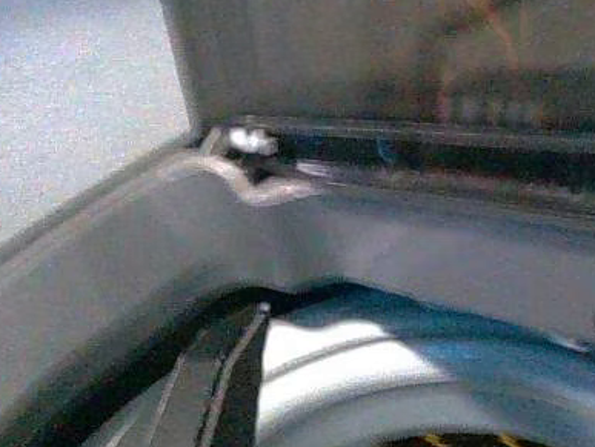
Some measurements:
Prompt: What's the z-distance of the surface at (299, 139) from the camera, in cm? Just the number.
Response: 37

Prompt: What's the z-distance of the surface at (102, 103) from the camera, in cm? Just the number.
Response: 57

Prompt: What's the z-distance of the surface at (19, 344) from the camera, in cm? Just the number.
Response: 33

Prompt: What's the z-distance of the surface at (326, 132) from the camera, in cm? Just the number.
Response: 35

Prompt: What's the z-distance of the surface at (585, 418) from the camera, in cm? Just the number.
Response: 37

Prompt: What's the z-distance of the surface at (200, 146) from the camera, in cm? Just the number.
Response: 41

